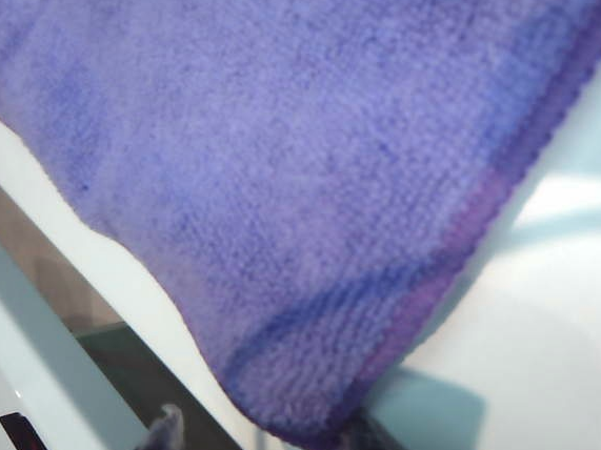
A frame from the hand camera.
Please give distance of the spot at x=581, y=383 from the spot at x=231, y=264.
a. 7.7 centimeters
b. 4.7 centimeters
a
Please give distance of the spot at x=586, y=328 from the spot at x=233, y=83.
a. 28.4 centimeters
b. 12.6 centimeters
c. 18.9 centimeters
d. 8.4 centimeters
d
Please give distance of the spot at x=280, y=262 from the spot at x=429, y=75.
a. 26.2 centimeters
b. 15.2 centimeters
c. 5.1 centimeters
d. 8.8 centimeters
c
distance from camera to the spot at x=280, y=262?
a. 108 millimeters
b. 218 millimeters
a
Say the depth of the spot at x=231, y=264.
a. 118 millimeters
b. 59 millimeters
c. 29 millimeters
a
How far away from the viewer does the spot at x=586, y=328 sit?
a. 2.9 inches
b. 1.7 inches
a
